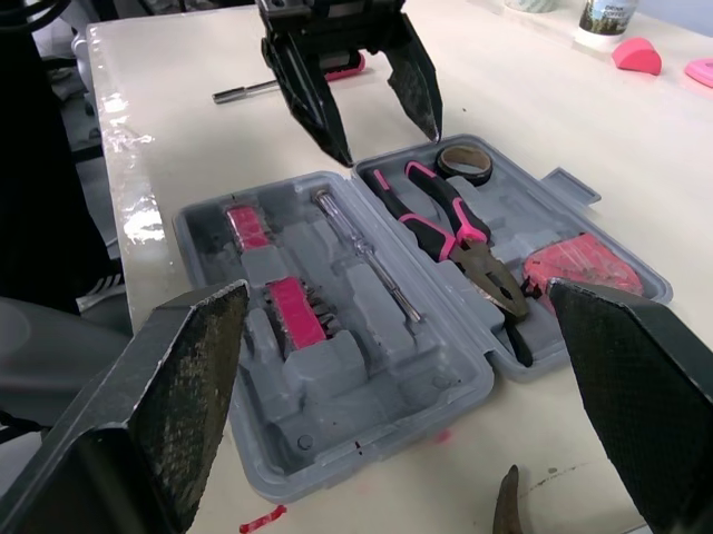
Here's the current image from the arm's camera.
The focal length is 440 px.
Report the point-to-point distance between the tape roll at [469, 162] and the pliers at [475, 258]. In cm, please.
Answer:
11.4 cm.
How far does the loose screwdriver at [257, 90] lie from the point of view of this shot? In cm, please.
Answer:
45.6 cm.
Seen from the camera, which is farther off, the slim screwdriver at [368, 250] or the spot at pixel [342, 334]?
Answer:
The slim screwdriver at [368, 250].
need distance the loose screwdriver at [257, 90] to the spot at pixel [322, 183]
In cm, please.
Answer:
20.6 cm.
